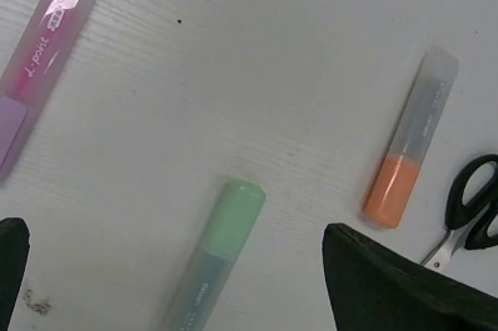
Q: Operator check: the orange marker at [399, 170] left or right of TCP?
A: Right, judging by the image.
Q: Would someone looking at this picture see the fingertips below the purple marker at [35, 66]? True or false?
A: True.
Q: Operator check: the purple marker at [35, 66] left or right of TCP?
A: Left, judging by the image.
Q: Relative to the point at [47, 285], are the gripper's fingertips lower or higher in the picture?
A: In the picture, the gripper's fingertips appear higher than the point at [47, 285].
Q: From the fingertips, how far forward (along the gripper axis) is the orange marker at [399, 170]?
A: It's 11.3 centimeters.
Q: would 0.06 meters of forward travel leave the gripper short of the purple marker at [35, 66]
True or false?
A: True
